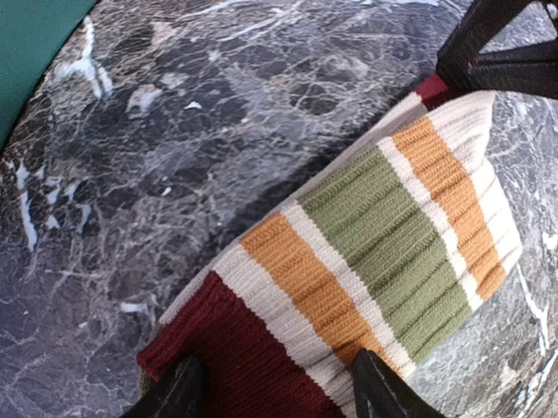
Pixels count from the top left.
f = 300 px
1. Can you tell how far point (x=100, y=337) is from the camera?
9.7 cm
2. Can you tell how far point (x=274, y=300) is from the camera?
9.2 cm
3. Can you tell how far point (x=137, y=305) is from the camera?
10.0 cm
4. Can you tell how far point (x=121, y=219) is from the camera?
10.3 cm
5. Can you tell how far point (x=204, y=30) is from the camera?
11.5 cm
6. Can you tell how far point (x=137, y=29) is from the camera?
11.3 cm
